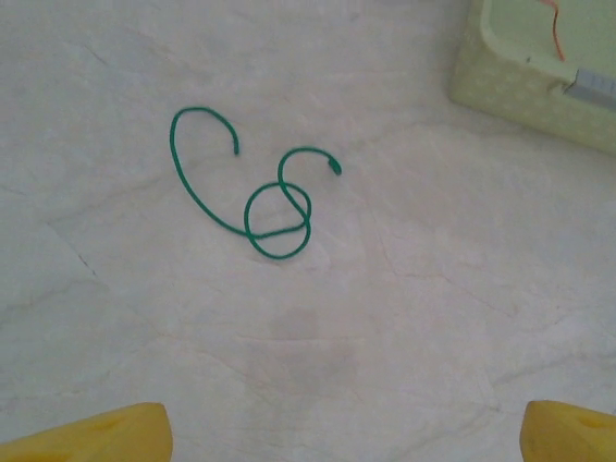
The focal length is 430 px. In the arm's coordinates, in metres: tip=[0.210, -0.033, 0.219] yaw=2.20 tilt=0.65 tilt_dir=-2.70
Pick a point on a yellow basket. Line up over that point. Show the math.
Yellow basket: at (512, 75)
Where the gripper would land: (302, 367)
Offset right in the image ~ 0.130 m
Offset up in the image ~ 0.185 m
Image right, in the arm's axes = (cos(yaw), sin(yaw)) = (cos(2.20), sin(2.20)) = (-0.589, 0.808)
Image up, in the arm's axes = (-sin(yaw), cos(yaw)) = (-0.808, -0.589)
Move = offset right * image right + offset up * image up = 0.130 * (-0.589, 0.808) + 0.185 * (-0.808, -0.589) = (-0.226, -0.004) m
New position = tip + move = (0.210, -0.033) + (-0.226, -0.004) = (-0.016, -0.037) m
Distance to move = sqrt((-0.226)**2 + (-0.004)**2) = 0.226 m
Lined up already (within 0.02 m)? 0.226 >= 0.02, so no
